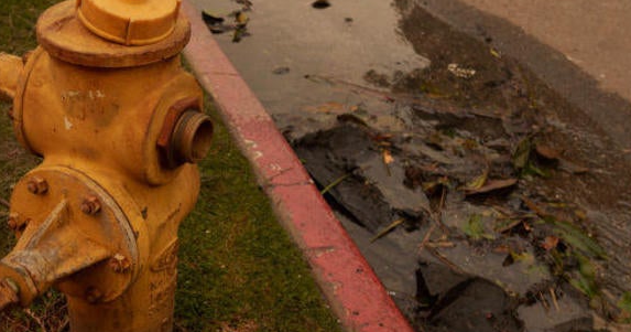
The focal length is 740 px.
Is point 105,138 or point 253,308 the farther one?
point 253,308

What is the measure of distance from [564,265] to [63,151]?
2688mm

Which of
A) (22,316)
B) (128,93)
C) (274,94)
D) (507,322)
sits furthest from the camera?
(274,94)

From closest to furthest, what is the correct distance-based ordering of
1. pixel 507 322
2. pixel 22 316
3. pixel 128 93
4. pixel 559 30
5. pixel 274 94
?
pixel 128 93 < pixel 22 316 < pixel 507 322 < pixel 274 94 < pixel 559 30

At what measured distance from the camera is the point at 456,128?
15.3 ft

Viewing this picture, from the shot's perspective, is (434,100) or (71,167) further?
(434,100)

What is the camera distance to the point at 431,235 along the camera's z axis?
3892 millimetres

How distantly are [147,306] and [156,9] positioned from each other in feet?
3.30

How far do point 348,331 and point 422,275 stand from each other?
732 millimetres

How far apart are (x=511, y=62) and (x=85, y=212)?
4.03 metres

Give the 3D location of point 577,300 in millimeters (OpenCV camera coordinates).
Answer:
(1220, 641, 3685)

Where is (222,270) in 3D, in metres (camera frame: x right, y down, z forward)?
(-0.40, 0.45, 3.14)

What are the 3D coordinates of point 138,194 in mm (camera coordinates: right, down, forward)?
(-513, 82, 2098)

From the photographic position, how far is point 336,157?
167 inches

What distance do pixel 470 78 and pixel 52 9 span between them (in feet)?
11.6

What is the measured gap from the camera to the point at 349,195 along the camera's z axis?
399cm

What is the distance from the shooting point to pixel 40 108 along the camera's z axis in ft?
6.68

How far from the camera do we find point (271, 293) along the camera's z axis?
3.08 m

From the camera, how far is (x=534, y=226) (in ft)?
13.3

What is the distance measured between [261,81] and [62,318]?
2.42 m

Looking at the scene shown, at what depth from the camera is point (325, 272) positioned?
321 centimetres

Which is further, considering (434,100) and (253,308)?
(434,100)

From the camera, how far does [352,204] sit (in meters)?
3.94
